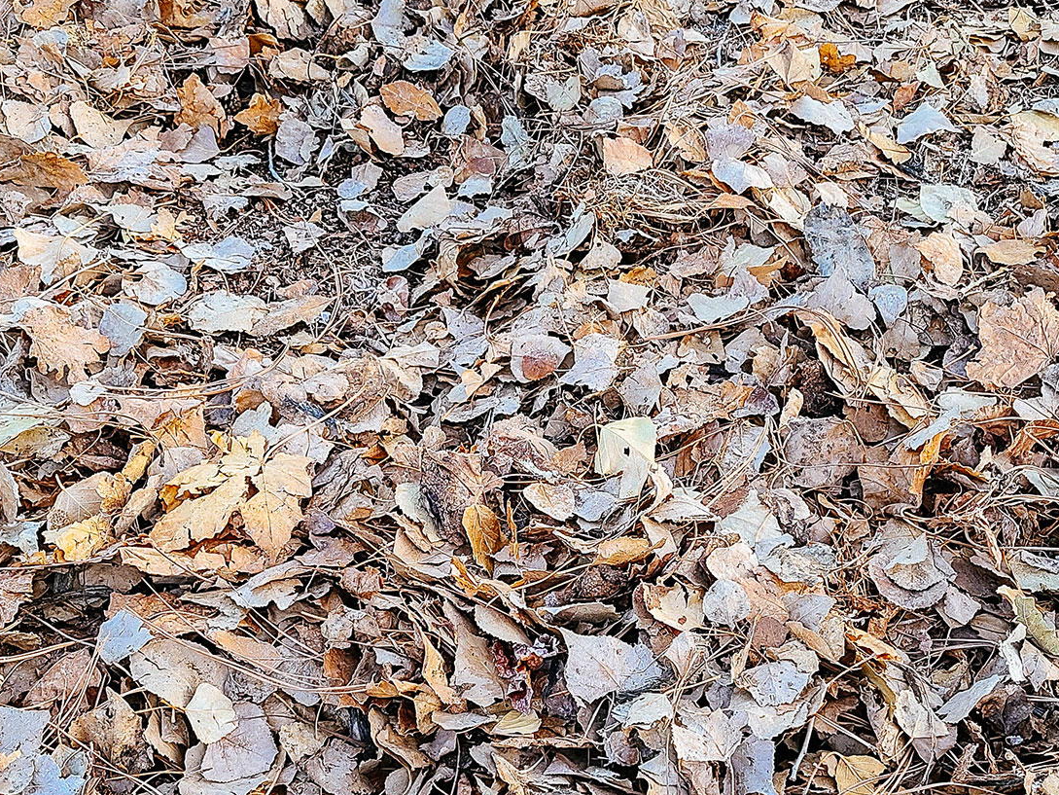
- I want to know how far the maple leaf @ (238,494) is from the camera.
- roughly 0.907 meters
